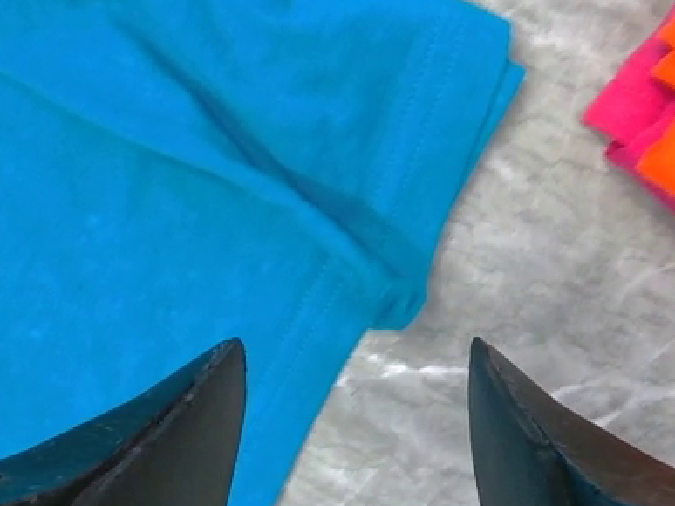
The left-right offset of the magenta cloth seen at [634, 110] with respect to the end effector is 3.0 in to the right.
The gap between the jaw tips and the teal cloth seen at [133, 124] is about 3.4 in.
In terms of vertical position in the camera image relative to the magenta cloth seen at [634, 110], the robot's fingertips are further down.
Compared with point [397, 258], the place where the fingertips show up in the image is lower.
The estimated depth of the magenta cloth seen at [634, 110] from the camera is 7.4 in.
